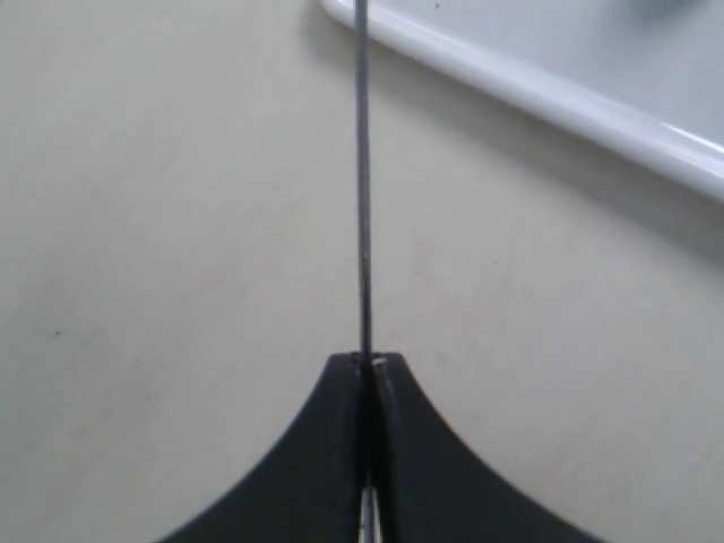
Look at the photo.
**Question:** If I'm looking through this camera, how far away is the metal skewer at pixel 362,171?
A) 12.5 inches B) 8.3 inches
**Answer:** B)

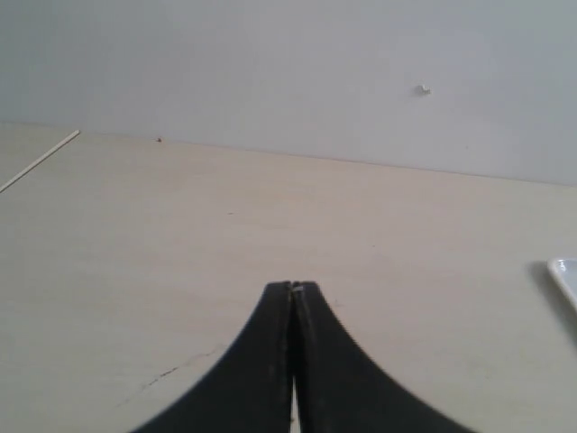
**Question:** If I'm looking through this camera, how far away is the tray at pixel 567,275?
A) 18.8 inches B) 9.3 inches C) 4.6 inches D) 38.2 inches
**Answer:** A)

